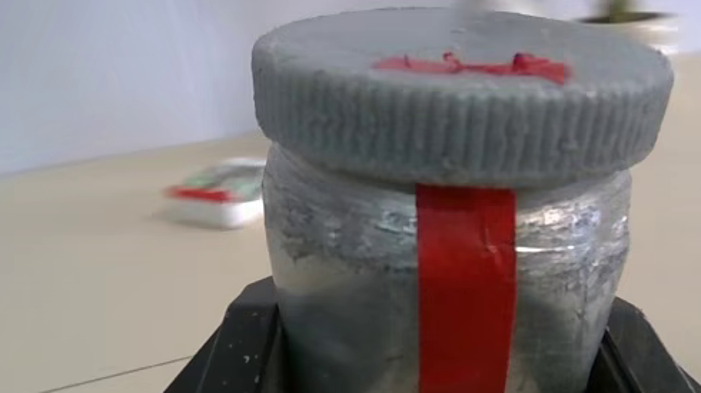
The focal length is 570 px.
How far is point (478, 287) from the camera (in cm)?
5.8
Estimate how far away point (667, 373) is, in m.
0.07
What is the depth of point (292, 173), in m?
0.06
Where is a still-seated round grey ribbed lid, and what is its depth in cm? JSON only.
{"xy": [534, 137], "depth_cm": 5.4}
